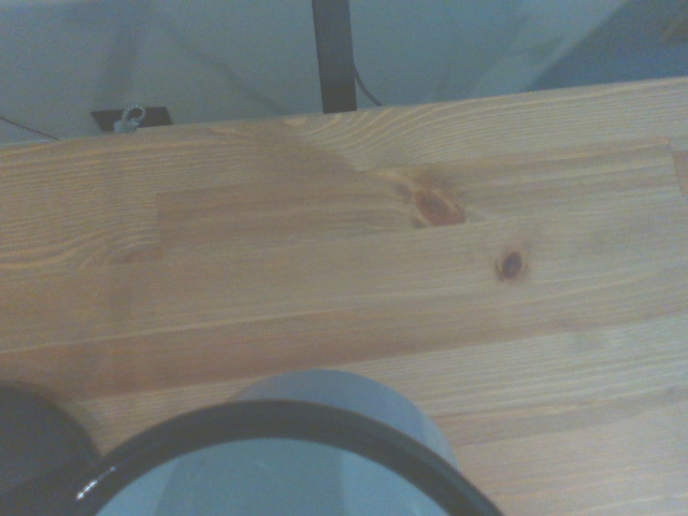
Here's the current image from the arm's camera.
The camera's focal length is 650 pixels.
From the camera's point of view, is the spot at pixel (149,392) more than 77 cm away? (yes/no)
No.
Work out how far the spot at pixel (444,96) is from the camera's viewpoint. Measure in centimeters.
110.8 cm.
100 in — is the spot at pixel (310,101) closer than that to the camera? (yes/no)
Yes.
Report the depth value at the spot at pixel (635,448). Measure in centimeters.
40.5 cm.
